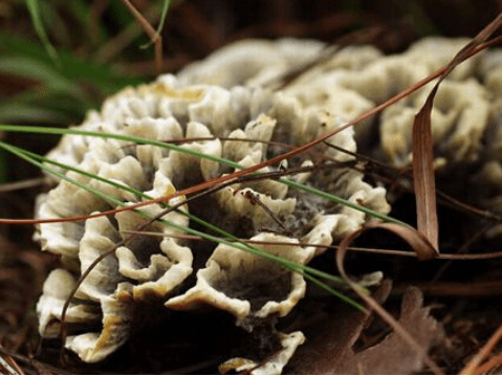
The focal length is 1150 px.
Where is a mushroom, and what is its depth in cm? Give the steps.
Location: (223, 209)
Edge pixels: (44, 285), (355, 147)
Apparent size = sqrt((355 - 44)^2 + (285 - 147)^2) = 340 px
Physical size ≈ 8.9 cm
Distance from the camera = focal length * physical size / apparent size = 1150 * 8.9 / 340 = 30.1 cm
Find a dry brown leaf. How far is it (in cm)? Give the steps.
Location: (424, 173)
Edge pixels: (433, 89), (437, 250)
Apparent size = sqrt((437 - 433)^2 + (250 - 89)^2) = 161 px
Physical size ≈ 4.1 cm
Distance from the camera = focal length * physical size / apparent size = 1150 * 4.1 / 161 = 29.3 cm
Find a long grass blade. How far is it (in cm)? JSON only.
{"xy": [169, 148], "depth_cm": 28.2}
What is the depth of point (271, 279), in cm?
29.5
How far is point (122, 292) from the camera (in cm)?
28.7
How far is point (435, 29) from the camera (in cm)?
45.5
